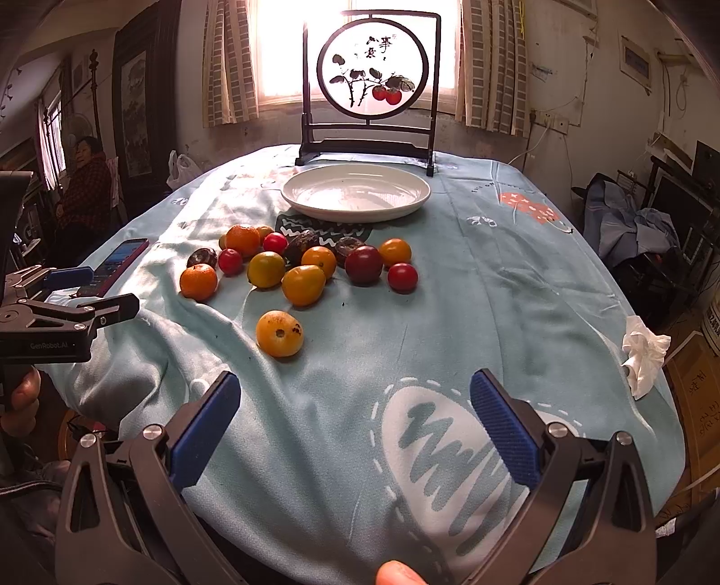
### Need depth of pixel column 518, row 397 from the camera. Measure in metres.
Pixel column 518, row 397 lies at roughly 0.182 metres from the camera.

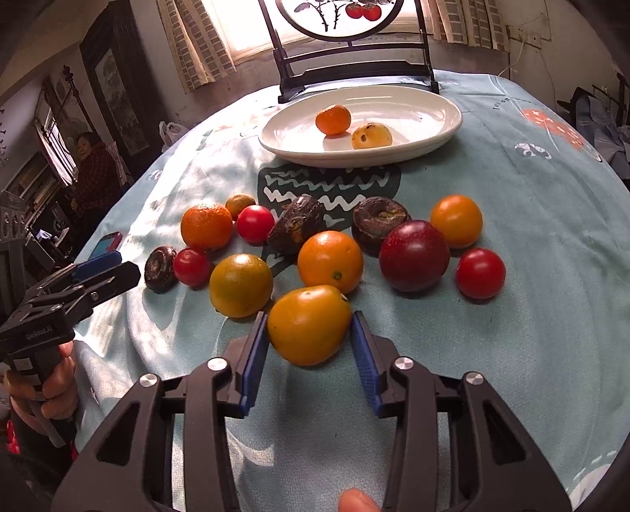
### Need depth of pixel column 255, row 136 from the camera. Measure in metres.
Pixel column 255, row 136 lies at roughly 0.357 metres from the camera.

